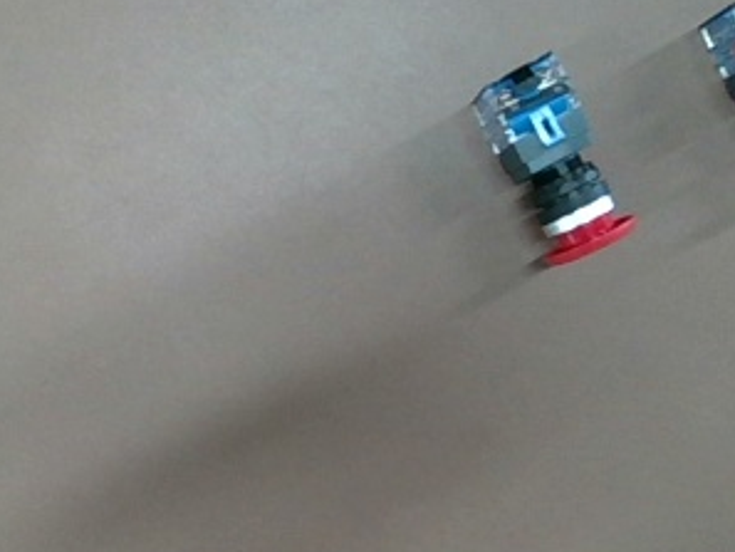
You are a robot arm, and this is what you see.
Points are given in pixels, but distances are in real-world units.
Please compute the straight-line distance between point (x=671, y=107) and point (x=426, y=184). Roughly is fine.
Answer: roughly 11 cm
Between point (x=278, y=350) and point (x=466, y=347), how far is it? Roughly is fine.
Answer: roughly 8 cm
Any idea how far point (x=246, y=189) is from point (x=491, y=466)? Roughly is fine.
Answer: roughly 17 cm
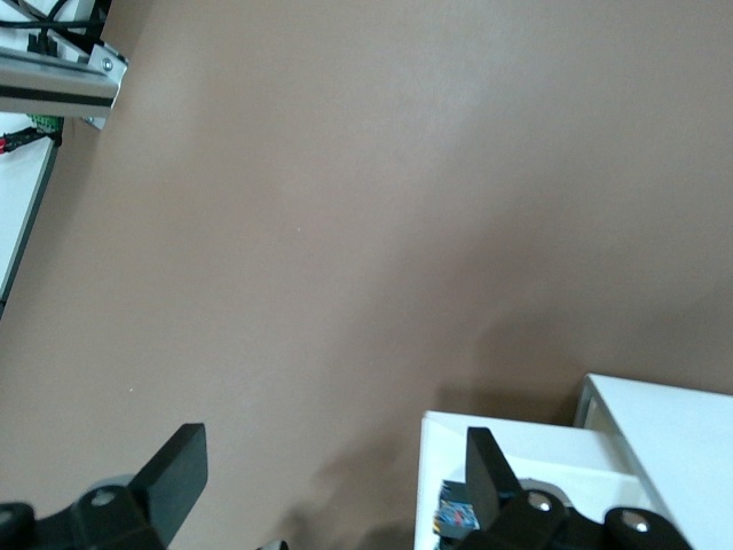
Please compute the straight-line distance between point (x=657, y=429) and point (x=182, y=320). Roughly is fine.
Answer: roughly 49 cm
Between point (x=449, y=144) and point (x=201, y=487), how far is it? Roughly is fine.
Answer: roughly 35 cm
Any idea how far point (x=284, y=189) is from point (x=520, y=461)? Roughly is fine.
Answer: roughly 33 cm
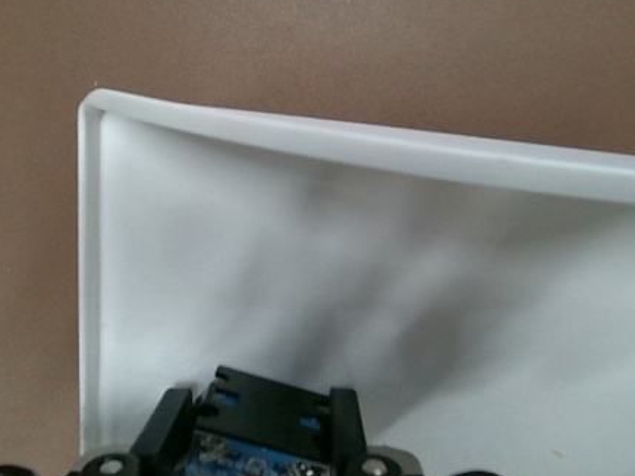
Please compute the straight-line distance between point (x=330, y=441) and point (x=330, y=330). Roughly is fine.
Answer: roughly 3 cm
Between point (x=264, y=341) and point (x=615, y=363), how far is it? Roughly is fine.
Answer: roughly 9 cm
Any idea how far point (x=35, y=142) is from point (x=427, y=106)? Roughly is fine.
Answer: roughly 15 cm
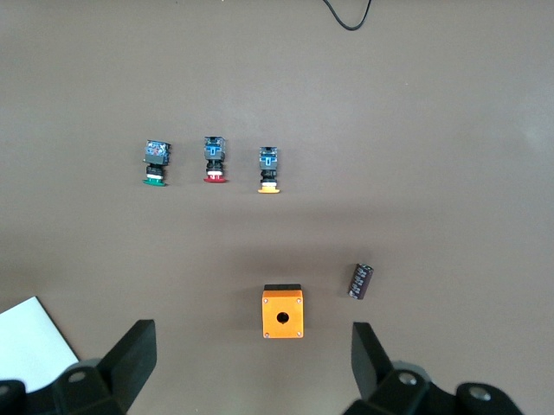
Please compute the straight-line distance between point (x=412, y=207) and point (x=203, y=355). Roughly is fine.
Answer: roughly 51 cm
Between point (x=128, y=293) and point (x=213, y=223), how far is it? Roughly is fine.
Answer: roughly 22 cm
Any idea how far point (x=537, y=381) is from point (x=88, y=271)? Roughly is fine.
Answer: roughly 93 cm
